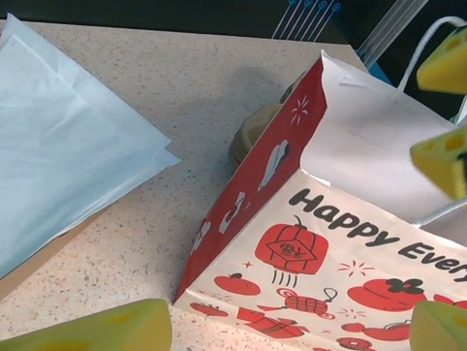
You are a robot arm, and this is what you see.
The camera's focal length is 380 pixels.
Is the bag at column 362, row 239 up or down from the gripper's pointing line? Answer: Down.
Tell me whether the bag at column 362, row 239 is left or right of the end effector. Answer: Right.
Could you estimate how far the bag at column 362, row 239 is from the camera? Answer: 221 mm.
